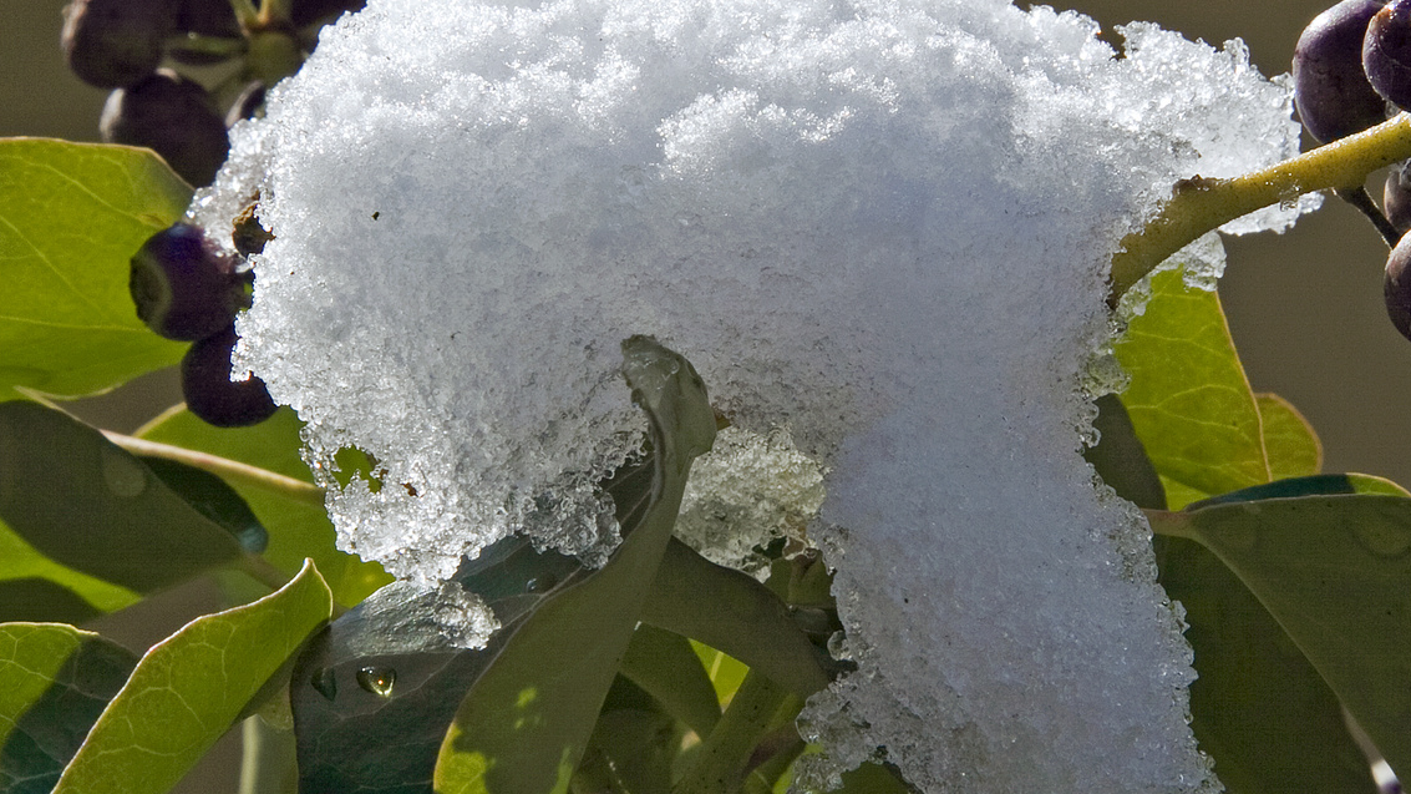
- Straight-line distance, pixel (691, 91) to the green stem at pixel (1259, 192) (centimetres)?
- 2.4 cm
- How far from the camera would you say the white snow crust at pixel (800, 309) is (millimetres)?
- 111 mm
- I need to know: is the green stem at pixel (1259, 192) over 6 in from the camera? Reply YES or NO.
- NO
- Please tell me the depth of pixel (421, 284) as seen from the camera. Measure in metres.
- 0.110 m
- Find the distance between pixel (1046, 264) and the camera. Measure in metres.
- 0.114 m
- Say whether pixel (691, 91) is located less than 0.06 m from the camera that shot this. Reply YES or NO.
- NO
